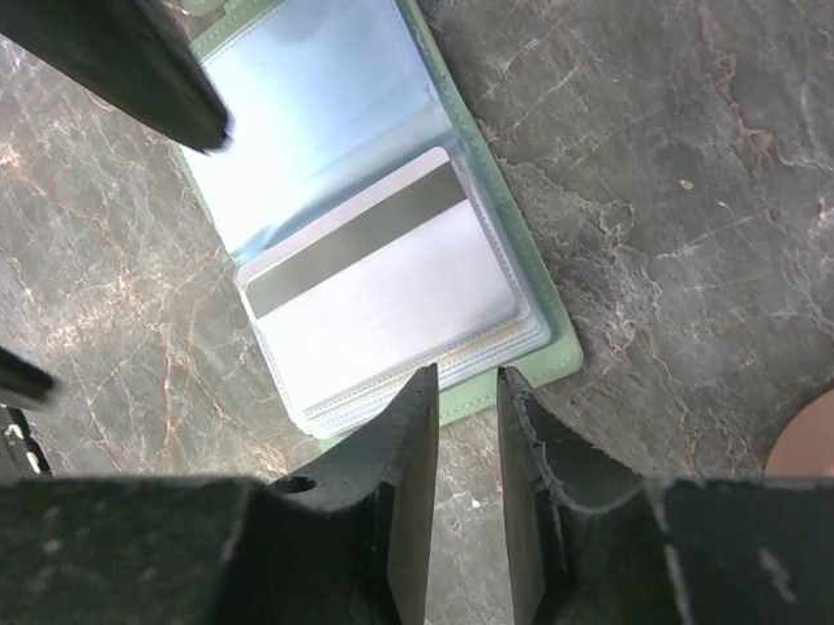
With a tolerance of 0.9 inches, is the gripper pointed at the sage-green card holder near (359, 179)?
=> no
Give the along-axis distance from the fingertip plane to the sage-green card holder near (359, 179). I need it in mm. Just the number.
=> 67
